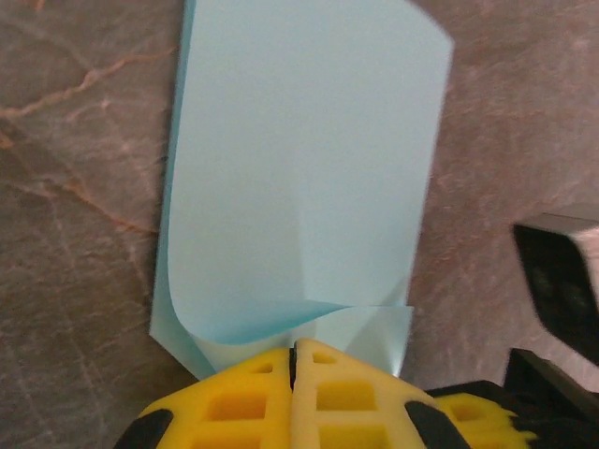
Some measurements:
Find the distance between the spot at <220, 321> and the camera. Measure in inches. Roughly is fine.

Roughly 4 inches from the viewpoint.

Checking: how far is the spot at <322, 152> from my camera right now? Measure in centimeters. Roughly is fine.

I'd estimate 11 centimeters.

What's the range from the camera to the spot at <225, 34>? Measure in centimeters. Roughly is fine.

It's about 9 centimeters away.

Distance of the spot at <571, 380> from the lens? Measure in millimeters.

It's roughly 135 millimeters from the lens.

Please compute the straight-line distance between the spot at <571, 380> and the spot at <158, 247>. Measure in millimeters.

Around 152 millimeters, point to point.

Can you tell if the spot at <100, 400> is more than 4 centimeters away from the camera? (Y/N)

Y

